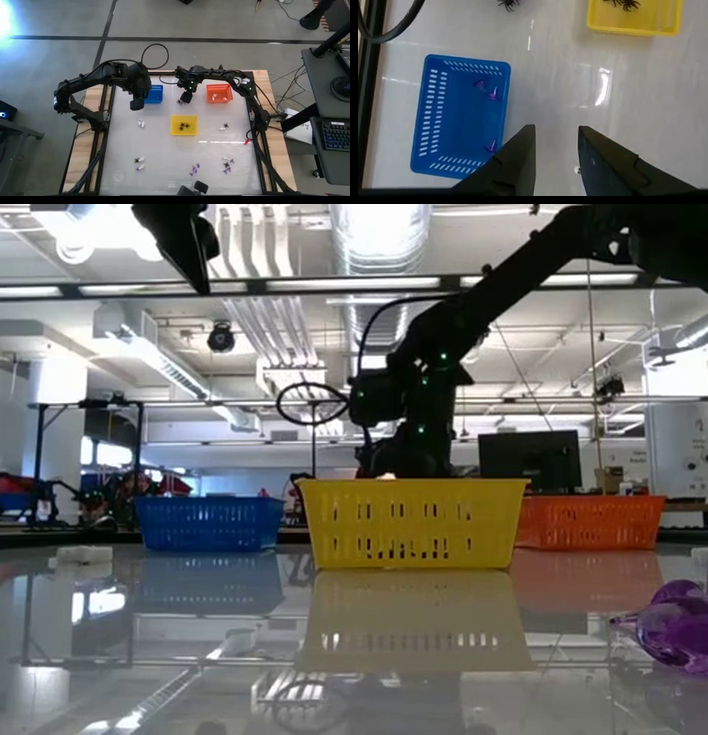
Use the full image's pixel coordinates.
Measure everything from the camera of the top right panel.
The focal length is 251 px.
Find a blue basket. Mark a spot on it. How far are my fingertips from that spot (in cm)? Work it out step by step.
Where the fingertips would meet: pixel (558, 136), depth ≈ 11.0 cm
Blue basket: pixel (436, 121), depth ≈ 35.8 cm
Ahead = object depth - fingertip depth = 35.8 - 11.0 = 24.8 cm
Right of the fingertips ≈ -15.1 cm
Down from the fingertips ≈ 2.2 cm
Distance = √(ahead² + right² + down²) = √(24.8² + (-15.1)² + 2.2²) = 29.1 cm
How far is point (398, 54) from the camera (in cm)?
38.5
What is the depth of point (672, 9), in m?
0.316
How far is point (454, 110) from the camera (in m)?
0.372
